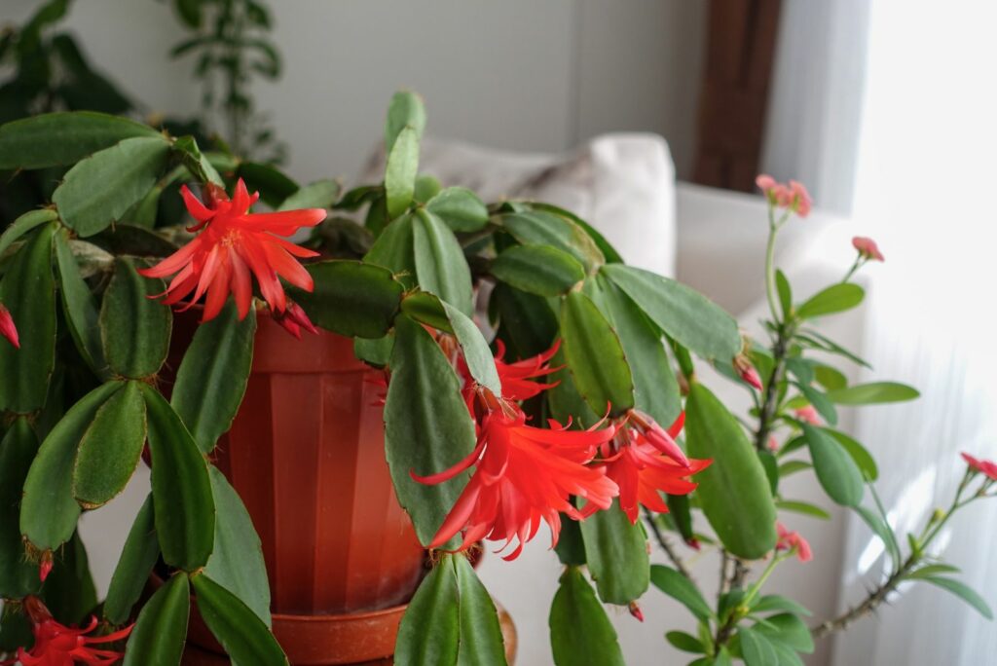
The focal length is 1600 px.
What is the longest dimension of the narrow green leaf at (x=424, y=425)?
(A) 169 mm
(B) 102 mm
(C) 62 mm
(C) 62 mm
What's the minimum gripper opening that fits around the narrow green leaf at (x=424, y=425)?
(A) 25 mm
(B) 12 mm
(A) 25 mm
35 mm wide hole, the red flower on stem tip at (x=522, y=479) pass or not
(A) No
(B) Yes
(A) No
